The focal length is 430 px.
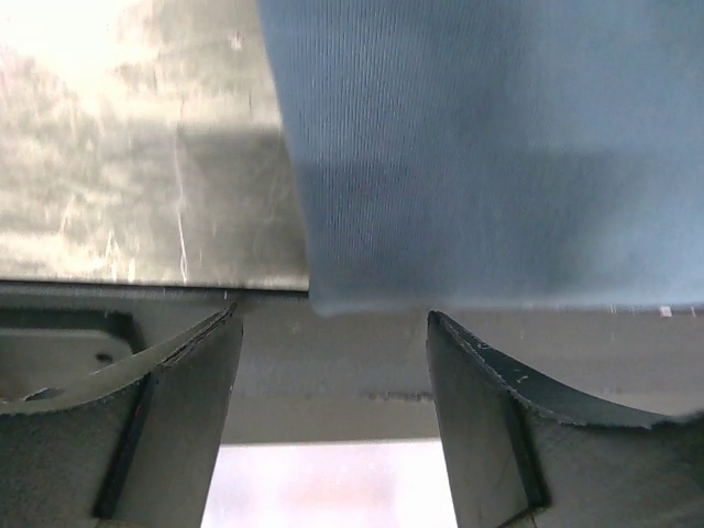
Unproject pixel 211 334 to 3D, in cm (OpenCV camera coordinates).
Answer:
(-3.8, 1.9, 11.8)

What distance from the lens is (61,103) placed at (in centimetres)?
10.0

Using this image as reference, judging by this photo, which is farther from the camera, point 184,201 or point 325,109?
point 184,201

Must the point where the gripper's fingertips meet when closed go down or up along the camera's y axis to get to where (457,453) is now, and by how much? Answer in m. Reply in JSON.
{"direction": "down", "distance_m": 0.029}

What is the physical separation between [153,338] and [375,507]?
0.842 ft

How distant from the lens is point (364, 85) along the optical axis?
0.099 meters

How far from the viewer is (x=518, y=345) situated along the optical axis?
18.8cm

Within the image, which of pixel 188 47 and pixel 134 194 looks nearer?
pixel 188 47

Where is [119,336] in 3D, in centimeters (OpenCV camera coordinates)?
(-8.3, 2.5, 15.4)

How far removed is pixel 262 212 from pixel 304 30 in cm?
5.3

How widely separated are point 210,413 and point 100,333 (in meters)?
0.063

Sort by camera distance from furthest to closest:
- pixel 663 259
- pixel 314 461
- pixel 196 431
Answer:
pixel 314 461 → pixel 663 259 → pixel 196 431

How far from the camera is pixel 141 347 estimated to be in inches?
6.53

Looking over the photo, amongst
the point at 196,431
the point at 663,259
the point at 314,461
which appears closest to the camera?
the point at 196,431

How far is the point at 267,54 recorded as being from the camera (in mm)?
95

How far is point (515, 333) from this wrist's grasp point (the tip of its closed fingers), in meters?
0.083

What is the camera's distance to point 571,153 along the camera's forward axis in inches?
4.45

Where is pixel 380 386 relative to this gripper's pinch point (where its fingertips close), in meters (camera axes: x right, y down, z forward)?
(0.020, 0.037, 0.049)

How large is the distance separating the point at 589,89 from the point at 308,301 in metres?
0.107

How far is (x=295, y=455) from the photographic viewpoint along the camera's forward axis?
0.248 metres

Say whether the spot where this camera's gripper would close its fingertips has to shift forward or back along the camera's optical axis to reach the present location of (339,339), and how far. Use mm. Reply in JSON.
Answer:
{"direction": "forward", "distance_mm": 24}

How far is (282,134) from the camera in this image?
0.110 metres

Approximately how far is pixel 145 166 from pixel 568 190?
0.378 feet

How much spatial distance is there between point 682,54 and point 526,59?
0.122ft

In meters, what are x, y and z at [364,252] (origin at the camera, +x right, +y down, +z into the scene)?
(0.004, -0.004, 0.127)

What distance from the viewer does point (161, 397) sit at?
0.286 feet

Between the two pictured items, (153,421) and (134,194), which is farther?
(134,194)
